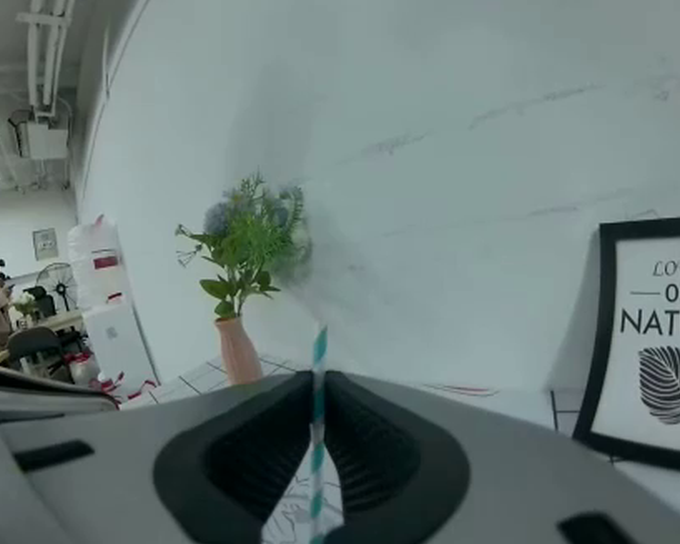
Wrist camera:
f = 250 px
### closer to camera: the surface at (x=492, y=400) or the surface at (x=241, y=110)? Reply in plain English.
Checking the surface at (x=492, y=400) against the surface at (x=241, y=110), the one with less depth is the surface at (x=492, y=400).

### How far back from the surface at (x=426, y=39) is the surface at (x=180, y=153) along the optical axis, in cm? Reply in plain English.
The depth of the surface at (x=180, y=153) exceeds that of the surface at (x=426, y=39) by 33.5 cm.

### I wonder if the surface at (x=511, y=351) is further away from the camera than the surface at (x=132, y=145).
No

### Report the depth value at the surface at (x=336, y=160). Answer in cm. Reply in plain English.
Measured from the camera, the surface at (x=336, y=160) is 32.8 cm away.

